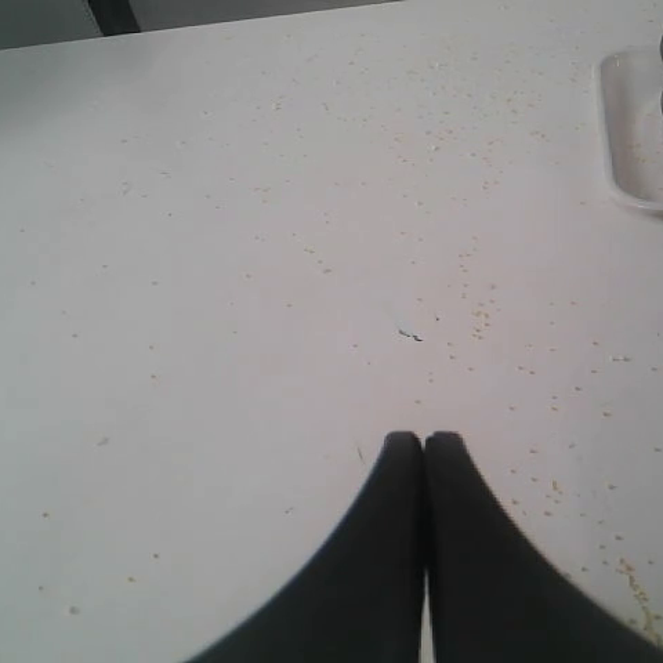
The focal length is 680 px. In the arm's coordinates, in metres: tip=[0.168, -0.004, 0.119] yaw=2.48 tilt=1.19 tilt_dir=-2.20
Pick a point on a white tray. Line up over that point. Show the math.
White tray: pixel (649, 176)
Spot straight below the gripper: below the picture
Gap right in the picture ≈ 0.129 m
Gap up in the picture ≈ 0.283 m
Picture right, in the arm's axes = (cos(yaw), sin(yaw)) = (cos(2.48), sin(2.48)) = (-0.789, 0.614)
Picture up, in the arm's axes = (-sin(yaw), cos(yaw)) = (-0.614, -0.789)
Move = gap right · picture right + gap up · picture up = 0.129 · (-0.789, 0.614) + 0.283 · (-0.614, -0.789) = (-0.276, -0.144) m
New position = tip + move = (0.168, -0.004) + (-0.276, -0.144) = (-0.108, -0.148) m
Length of the move = √((-0.276)² + (-0.144)²) = 0.311 m
Lined up before the move (within 0.02 m)? 0.311 ≥ 0.02, so no
